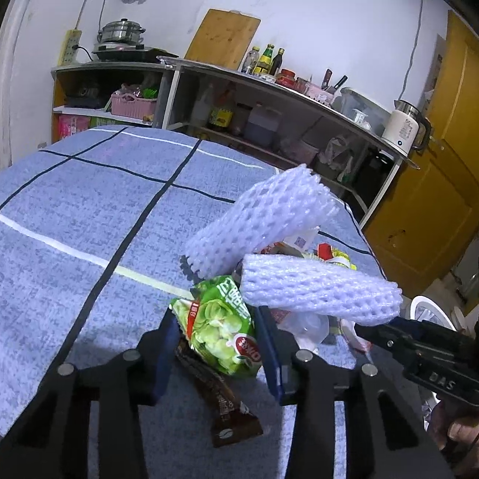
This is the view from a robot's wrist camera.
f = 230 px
The green snack packet at column 216, row 323 — how wide is it in reality, in millimeters? Roughly is fine. -> 35mm
Estimate how far the brown wrapper at column 234, row 423 lies from the green snack packet at column 216, row 323 in the physical scene. Use millimeters. Roughly is fine. -> 57mm
